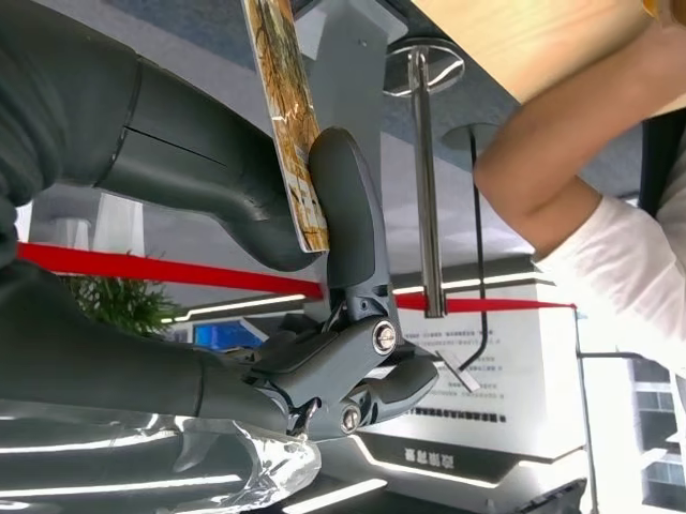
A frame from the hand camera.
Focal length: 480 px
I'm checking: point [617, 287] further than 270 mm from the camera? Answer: Yep.
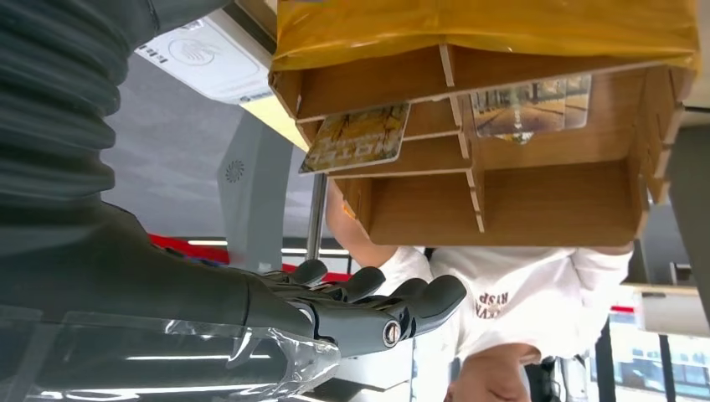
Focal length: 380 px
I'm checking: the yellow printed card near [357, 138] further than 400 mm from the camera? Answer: Nope.
